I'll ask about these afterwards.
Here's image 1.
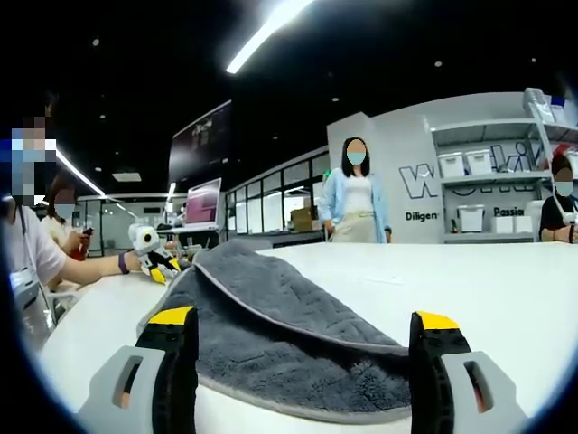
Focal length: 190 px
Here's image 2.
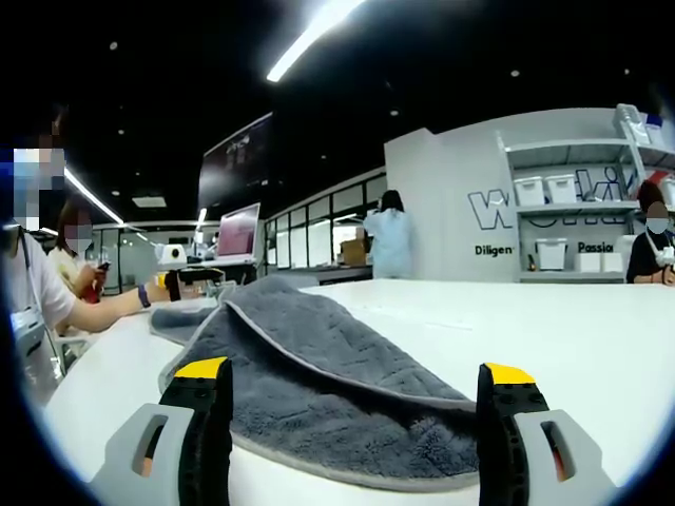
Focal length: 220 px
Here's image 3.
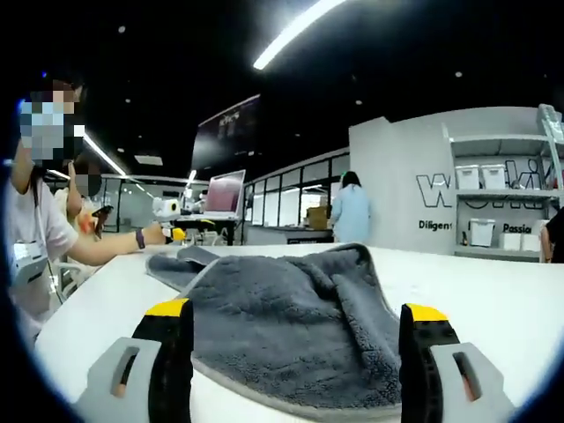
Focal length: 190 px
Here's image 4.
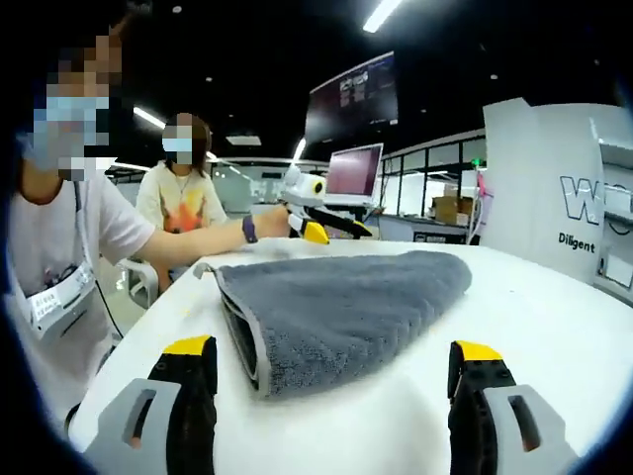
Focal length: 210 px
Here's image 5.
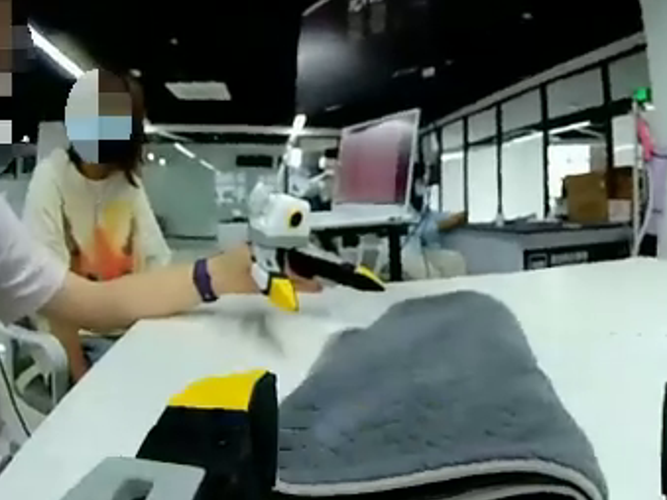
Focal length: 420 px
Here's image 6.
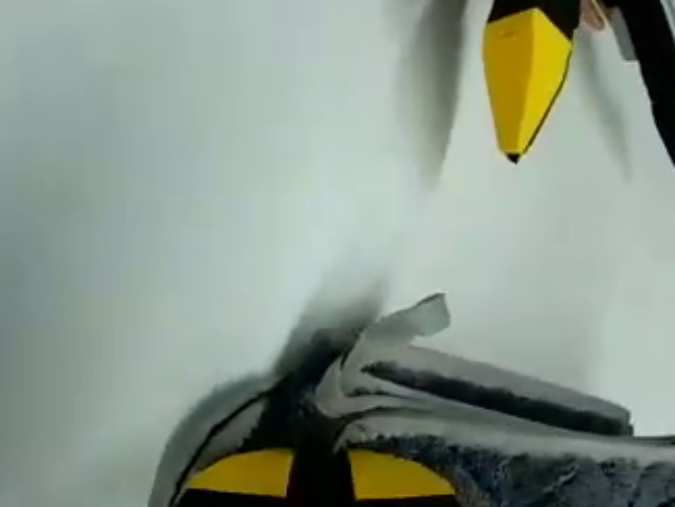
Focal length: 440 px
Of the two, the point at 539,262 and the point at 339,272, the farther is the point at 539,262.
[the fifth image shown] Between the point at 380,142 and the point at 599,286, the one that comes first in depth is the point at 599,286.
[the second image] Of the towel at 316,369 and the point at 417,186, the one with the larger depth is the point at 417,186.
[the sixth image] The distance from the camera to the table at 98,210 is 0.12 m.
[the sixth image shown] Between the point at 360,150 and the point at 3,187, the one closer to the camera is the point at 3,187.
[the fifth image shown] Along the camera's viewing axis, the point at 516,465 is 0.13 m out.
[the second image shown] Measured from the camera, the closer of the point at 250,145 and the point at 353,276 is the point at 250,145.
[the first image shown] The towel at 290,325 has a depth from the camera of 0.16 m.
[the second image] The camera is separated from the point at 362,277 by 2.84 m.
